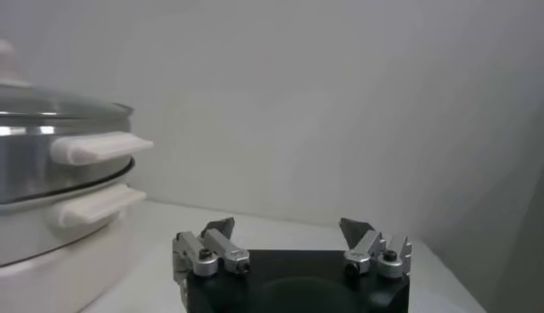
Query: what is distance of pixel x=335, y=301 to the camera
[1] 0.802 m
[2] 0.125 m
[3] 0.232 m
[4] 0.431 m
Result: [2]
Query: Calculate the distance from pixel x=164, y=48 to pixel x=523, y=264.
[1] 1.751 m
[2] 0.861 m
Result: [2]
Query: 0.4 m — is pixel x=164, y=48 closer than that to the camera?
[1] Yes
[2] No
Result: [2]
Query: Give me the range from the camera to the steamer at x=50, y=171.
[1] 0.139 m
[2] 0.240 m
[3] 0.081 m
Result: [2]
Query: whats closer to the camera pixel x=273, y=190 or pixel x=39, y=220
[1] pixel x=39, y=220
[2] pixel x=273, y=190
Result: [1]
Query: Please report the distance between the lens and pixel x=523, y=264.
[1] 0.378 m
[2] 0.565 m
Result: [2]
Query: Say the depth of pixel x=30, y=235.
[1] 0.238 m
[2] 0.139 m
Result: [1]
